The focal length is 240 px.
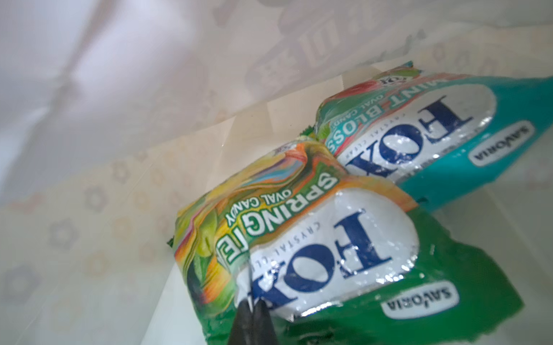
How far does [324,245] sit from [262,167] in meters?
0.053

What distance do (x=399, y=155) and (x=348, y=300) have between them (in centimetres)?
7.2

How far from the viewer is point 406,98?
139 millimetres

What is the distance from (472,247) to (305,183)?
0.203 feet

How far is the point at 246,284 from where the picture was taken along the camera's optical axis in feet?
0.301

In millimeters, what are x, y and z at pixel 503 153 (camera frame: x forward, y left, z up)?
(118, -99, 8)

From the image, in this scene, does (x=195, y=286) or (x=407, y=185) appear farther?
(x=407, y=185)

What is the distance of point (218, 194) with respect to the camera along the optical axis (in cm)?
13.1

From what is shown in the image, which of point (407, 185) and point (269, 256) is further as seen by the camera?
point (407, 185)

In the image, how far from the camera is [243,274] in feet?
0.308

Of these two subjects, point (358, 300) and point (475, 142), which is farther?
point (475, 142)

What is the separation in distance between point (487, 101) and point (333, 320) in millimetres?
113

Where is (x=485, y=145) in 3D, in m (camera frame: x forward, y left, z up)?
(0.117, -0.092, 0.011)

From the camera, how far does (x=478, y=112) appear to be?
0.120 meters

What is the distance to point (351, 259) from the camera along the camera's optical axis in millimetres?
90

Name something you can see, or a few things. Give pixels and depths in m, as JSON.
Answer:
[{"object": "green packet", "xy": [356, 316], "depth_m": 0.087}, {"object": "teal packet", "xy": [468, 141], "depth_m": 0.118}]

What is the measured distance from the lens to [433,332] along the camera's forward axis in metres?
0.085

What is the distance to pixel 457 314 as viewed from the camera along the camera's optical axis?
84mm
